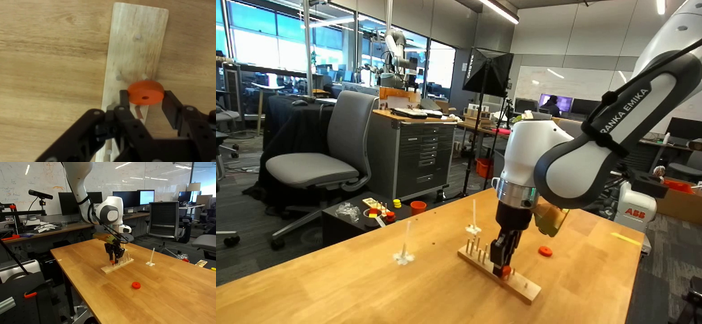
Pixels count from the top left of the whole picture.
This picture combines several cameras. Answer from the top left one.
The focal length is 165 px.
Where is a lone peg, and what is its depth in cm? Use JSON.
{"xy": [137, 36], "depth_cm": 17.5}
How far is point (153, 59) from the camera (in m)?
0.184
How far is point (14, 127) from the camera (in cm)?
20.2
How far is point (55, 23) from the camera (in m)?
0.167
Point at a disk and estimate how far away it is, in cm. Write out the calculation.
Location: (145, 89)
Edges: (128, 92), (163, 92)
Apparent span = 163 - 128 = 35 px
Physical span ≈ 3.4 cm
Depth = focal length * physical span / apparent span = 165 * 3.4 / 35 = 16.0 cm
